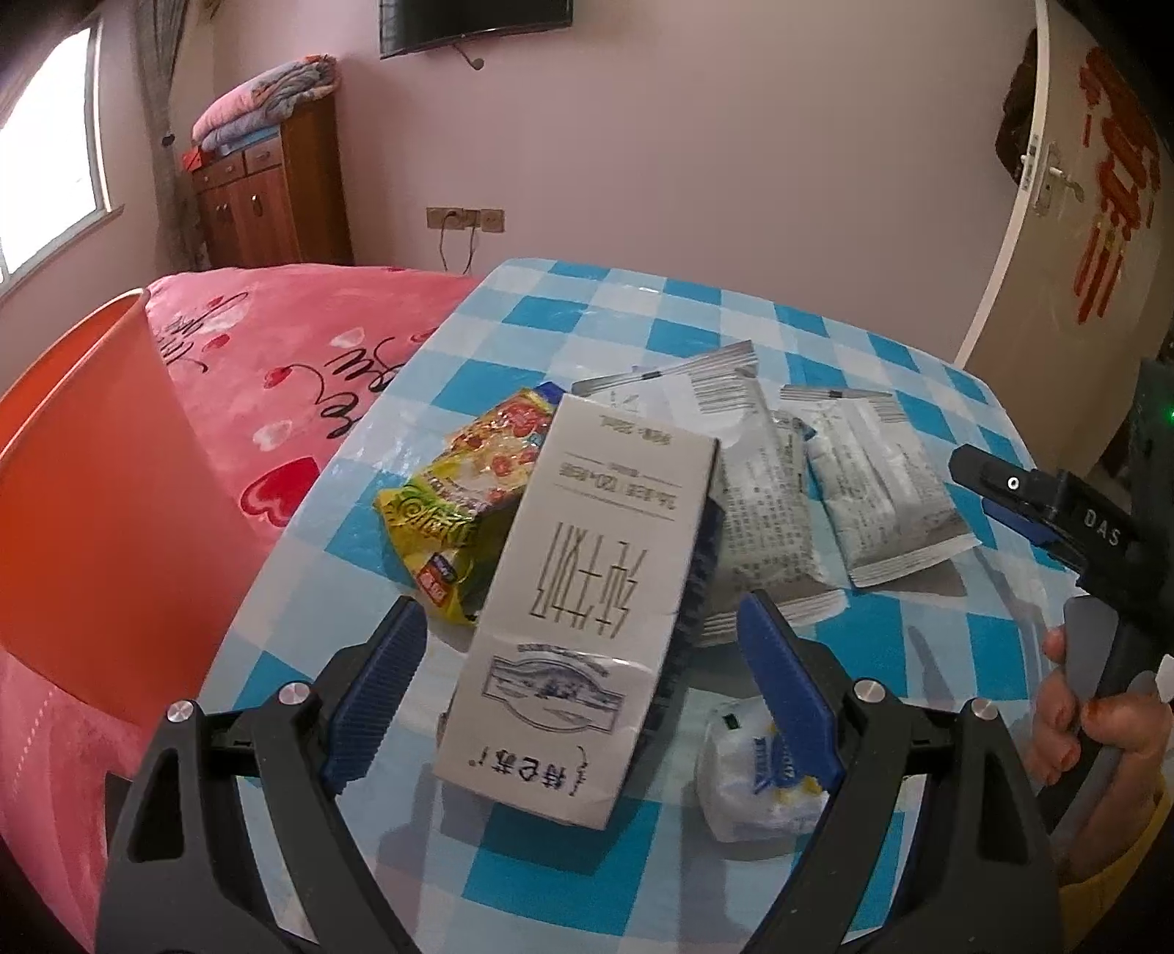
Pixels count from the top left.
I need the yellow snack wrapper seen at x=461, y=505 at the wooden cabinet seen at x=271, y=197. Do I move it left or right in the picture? Left.
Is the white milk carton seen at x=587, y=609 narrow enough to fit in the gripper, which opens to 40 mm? No.
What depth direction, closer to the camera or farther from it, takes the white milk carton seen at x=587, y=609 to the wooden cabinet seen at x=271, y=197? Farther.
